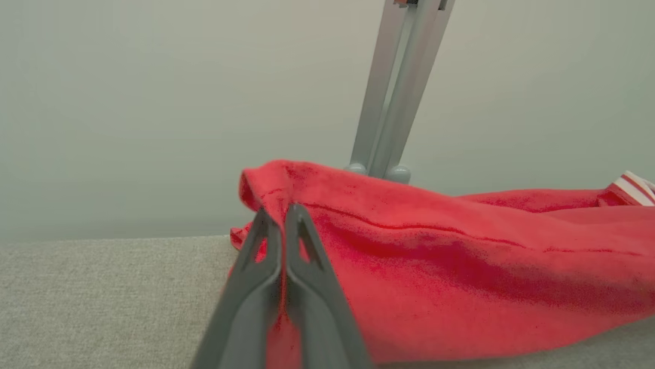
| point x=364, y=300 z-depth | 14.2 cm |
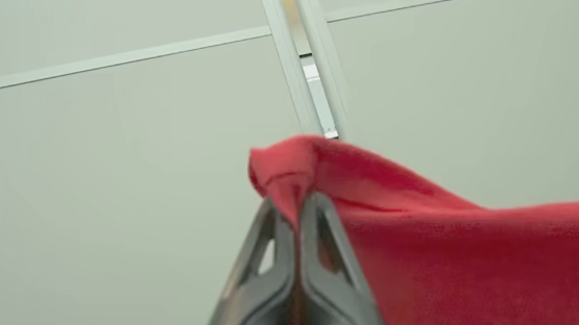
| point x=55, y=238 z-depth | 68.2 cm |
